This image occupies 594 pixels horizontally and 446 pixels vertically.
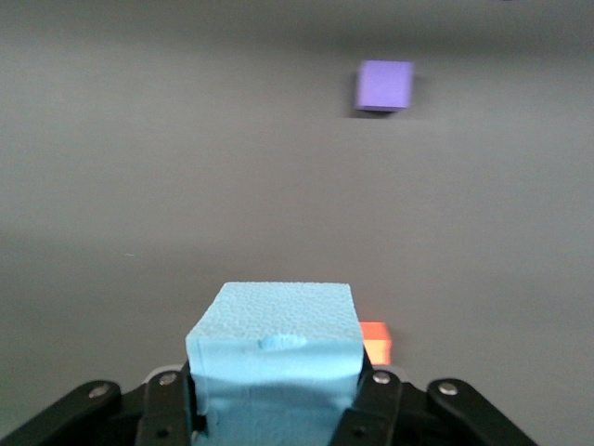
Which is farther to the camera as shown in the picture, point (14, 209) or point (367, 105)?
point (14, 209)

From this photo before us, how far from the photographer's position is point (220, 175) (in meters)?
0.585

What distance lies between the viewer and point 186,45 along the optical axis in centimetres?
54.8

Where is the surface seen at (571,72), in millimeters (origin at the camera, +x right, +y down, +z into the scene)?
(407, -227, 533)

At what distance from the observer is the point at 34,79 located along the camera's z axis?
0.568m

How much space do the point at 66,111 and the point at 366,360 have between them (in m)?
0.644

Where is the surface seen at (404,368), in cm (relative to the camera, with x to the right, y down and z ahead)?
(18.7, 25.7, 63.8)

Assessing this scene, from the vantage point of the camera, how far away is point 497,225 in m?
0.581

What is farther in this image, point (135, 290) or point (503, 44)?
point (135, 290)

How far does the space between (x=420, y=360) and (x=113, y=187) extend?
0.607m

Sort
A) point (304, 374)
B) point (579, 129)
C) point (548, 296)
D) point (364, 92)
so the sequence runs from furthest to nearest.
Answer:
1. point (548, 296)
2. point (579, 129)
3. point (364, 92)
4. point (304, 374)

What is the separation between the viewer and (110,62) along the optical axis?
0.558 meters

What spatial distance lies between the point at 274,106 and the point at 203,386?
50.0cm

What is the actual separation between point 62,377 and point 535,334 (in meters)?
0.862

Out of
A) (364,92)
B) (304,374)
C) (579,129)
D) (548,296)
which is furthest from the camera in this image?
(548,296)

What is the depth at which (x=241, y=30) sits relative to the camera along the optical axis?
1.774 ft

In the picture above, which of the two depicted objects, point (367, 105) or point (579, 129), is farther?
point (579, 129)

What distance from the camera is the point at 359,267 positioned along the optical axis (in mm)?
605

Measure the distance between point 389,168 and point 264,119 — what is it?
0.213 metres

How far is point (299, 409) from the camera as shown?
0.401ft

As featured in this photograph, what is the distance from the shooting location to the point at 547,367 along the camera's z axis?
24.62 inches

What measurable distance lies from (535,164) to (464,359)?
34.7 cm

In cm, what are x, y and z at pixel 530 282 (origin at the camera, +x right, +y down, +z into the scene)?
(38.7, 9.6, 59.7)
